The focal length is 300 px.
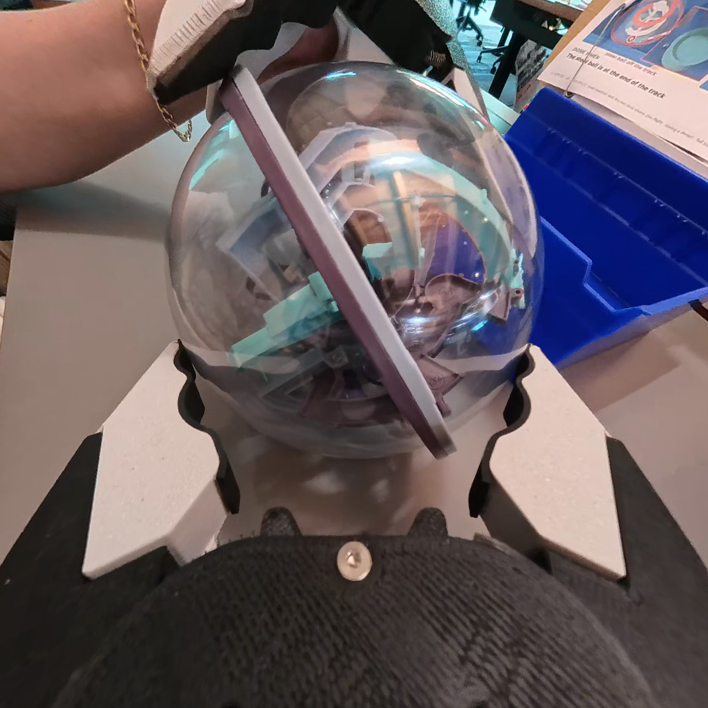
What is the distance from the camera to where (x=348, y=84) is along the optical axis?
86 mm

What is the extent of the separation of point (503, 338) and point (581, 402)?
2.8cm

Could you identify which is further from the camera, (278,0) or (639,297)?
(639,297)

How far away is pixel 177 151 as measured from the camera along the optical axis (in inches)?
12.79

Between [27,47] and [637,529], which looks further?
[27,47]

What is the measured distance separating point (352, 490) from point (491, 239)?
0.15 metres

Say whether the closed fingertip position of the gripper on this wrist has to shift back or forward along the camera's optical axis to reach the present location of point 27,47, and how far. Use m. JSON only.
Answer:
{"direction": "forward", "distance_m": 0.028}

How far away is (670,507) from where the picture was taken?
0.20m

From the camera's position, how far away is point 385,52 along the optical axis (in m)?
0.14

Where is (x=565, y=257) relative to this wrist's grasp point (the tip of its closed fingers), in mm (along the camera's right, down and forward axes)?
(112, -37, 4)

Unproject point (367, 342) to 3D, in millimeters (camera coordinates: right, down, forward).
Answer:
(3, -3, 71)

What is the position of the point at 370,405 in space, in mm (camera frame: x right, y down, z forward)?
(5, 15, 89)

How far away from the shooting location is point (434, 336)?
0.08m

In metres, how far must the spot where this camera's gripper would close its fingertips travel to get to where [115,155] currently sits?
0.24

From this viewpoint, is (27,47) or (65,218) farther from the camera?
(65,218)

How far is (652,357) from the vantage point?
0.27 metres

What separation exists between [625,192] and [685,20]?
0.489 feet

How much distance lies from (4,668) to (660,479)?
309mm

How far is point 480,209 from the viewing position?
0.280ft

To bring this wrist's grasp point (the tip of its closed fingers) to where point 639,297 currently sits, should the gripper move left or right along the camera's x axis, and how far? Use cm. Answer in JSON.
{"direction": "right", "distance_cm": 27.8}

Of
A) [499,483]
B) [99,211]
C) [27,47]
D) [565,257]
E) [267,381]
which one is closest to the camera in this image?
[499,483]

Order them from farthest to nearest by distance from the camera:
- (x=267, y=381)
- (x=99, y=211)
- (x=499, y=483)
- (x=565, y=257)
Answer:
(x=99, y=211)
(x=565, y=257)
(x=267, y=381)
(x=499, y=483)

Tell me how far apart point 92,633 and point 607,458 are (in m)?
0.10

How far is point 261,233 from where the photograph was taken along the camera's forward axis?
8.2 centimetres

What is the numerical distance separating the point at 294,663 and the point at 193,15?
12.2 centimetres

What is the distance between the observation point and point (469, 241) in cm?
8.4

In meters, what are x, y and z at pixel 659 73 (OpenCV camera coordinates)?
(0.282, -0.258, 0.274)
